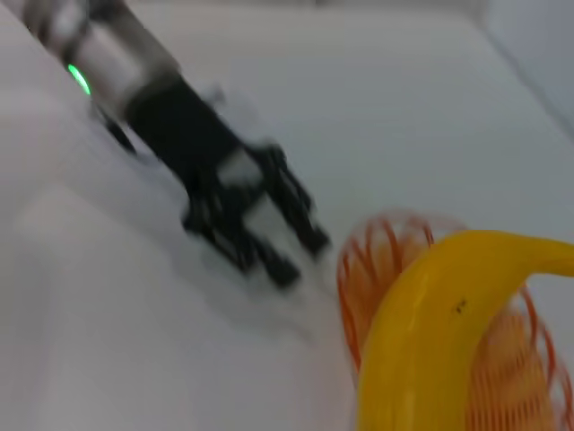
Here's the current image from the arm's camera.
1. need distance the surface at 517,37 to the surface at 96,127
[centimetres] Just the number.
50.2
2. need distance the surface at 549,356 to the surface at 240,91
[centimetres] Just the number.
35.5
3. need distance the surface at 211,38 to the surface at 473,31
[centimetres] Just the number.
34.9
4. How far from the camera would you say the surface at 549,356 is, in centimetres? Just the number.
37.4
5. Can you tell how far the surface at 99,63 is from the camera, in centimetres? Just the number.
32.8
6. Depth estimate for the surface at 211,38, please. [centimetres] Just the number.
59.9
